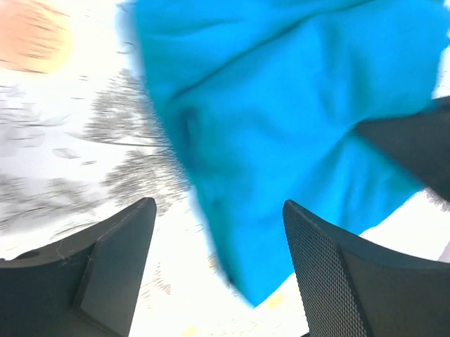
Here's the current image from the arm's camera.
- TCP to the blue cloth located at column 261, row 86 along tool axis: 46 millimeters
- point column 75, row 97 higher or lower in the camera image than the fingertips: higher
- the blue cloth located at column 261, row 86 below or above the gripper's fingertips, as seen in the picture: above
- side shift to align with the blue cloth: 24 millimeters to the right
